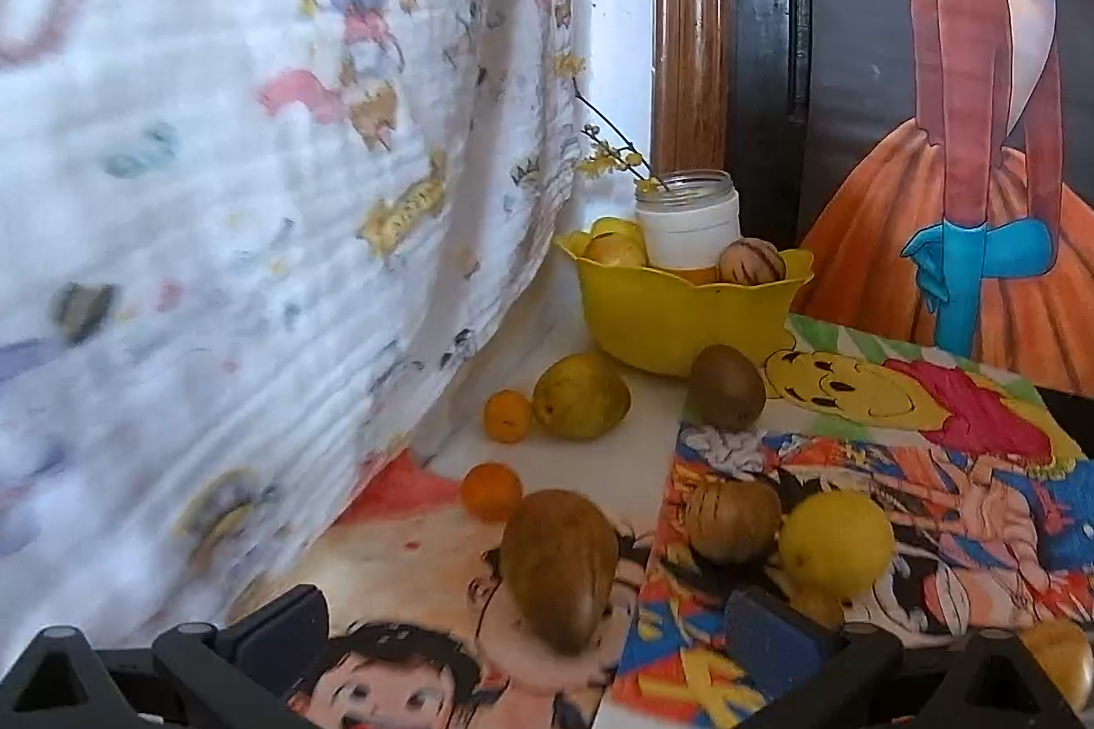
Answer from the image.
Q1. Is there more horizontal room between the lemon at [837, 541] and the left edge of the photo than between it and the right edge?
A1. Yes.

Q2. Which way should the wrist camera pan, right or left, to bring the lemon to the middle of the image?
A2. Right.

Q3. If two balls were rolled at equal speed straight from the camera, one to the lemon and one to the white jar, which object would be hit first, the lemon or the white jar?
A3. The lemon.

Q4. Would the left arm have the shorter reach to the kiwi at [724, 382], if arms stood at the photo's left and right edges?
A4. No.

